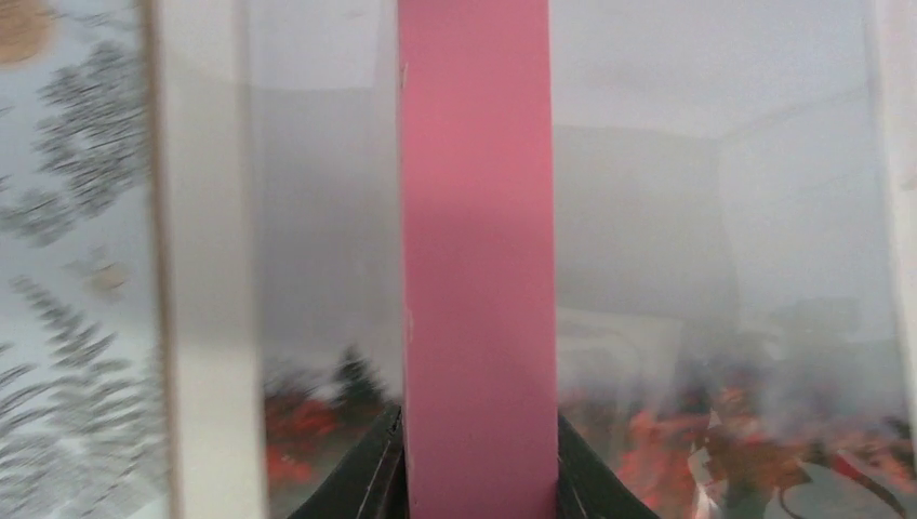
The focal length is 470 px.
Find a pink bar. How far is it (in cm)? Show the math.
Pixel: (476, 96)
Endpoints: (404, 260), (552, 258)
Apparent size = √((552 − 404)² + (260 − 258)²) = 148 px
Actual size ≈ 2.3 cm
Distance from the camera = focal length × actual size / apparent size = 470 × 2.3 / 148 = 7.3 cm
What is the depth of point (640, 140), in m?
0.180
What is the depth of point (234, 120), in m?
0.161
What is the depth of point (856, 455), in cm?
18.7
